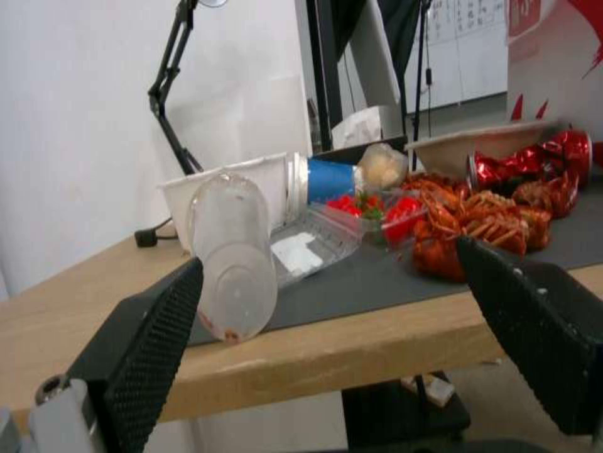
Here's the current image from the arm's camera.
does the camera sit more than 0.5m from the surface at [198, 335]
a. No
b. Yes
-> a.
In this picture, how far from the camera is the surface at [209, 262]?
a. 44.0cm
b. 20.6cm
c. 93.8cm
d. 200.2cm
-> b.
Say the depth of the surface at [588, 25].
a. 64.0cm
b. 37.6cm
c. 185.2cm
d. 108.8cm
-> b.
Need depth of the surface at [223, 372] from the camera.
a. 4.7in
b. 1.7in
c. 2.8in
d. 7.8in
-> d.
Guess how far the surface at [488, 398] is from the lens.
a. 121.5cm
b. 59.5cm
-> a.
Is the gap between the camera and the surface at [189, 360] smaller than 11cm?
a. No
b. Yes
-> a.
